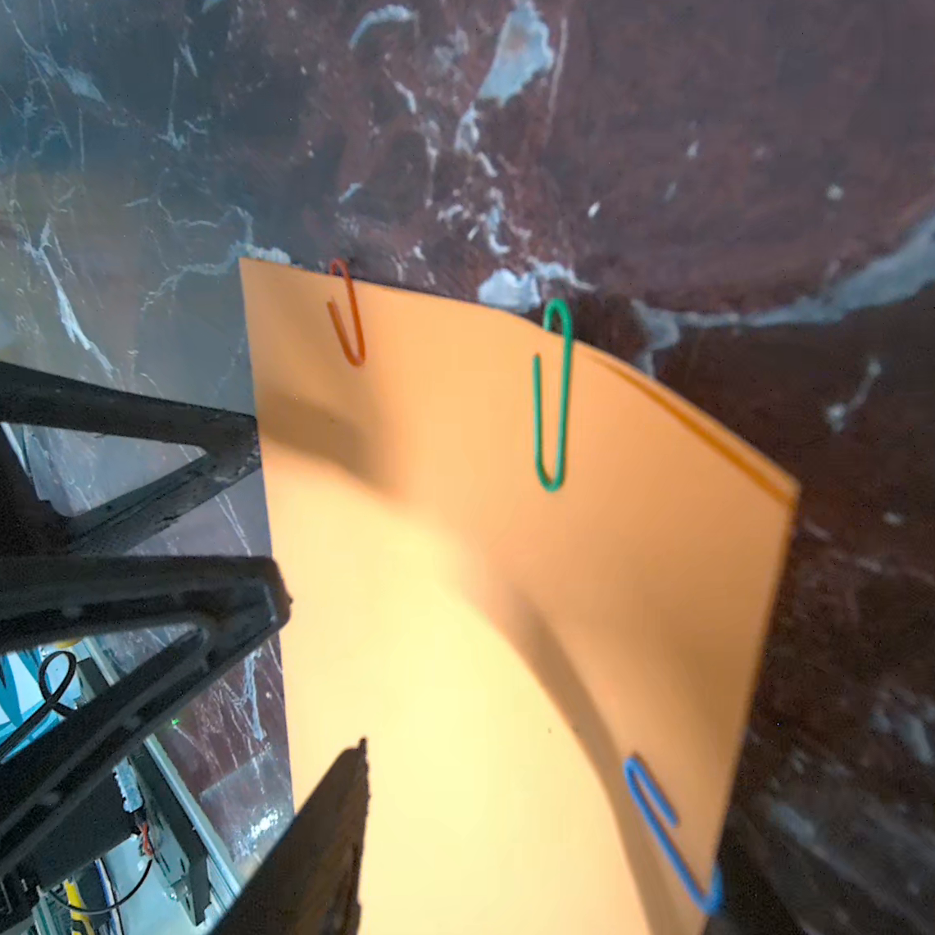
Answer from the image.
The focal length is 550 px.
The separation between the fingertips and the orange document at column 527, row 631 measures 2.3cm.
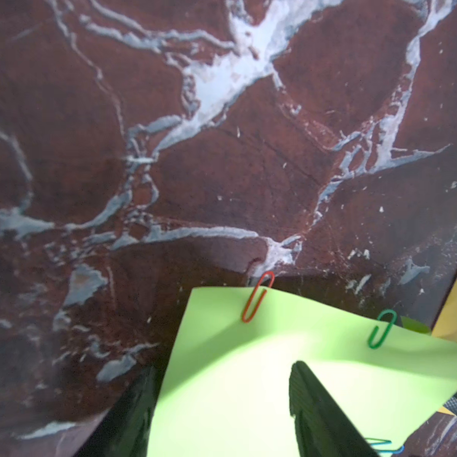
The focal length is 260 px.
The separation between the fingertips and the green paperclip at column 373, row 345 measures 8.0cm.
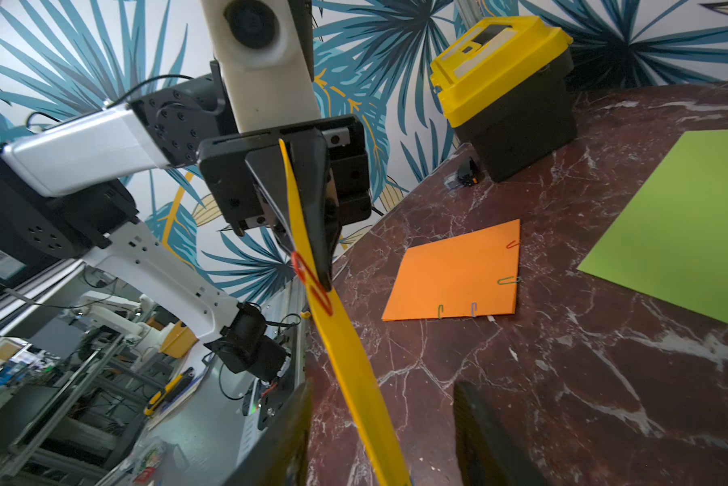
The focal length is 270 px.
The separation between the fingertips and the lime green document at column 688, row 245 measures 32.7cm.
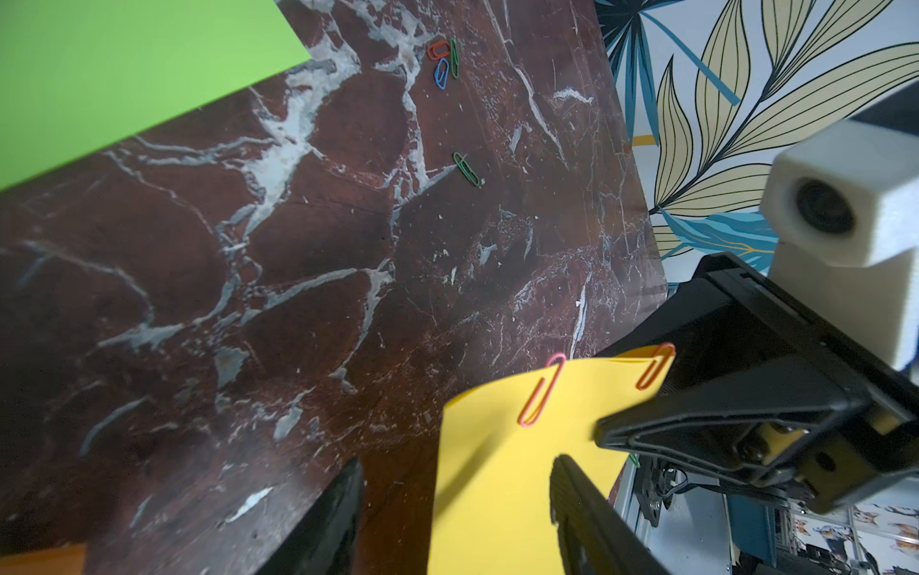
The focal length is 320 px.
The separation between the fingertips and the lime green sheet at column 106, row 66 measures 16.6cm.
